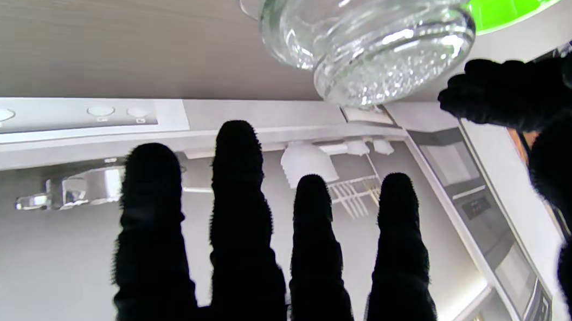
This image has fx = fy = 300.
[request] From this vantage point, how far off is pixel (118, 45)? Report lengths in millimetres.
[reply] 313 mm
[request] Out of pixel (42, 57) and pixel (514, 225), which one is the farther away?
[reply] pixel (514, 225)
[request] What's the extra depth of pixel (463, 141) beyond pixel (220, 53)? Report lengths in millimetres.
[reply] 533 mm
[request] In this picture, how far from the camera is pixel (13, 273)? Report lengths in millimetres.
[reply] 299 mm
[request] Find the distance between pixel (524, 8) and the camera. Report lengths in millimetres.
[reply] 305 mm
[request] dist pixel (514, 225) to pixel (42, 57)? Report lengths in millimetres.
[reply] 1112 mm
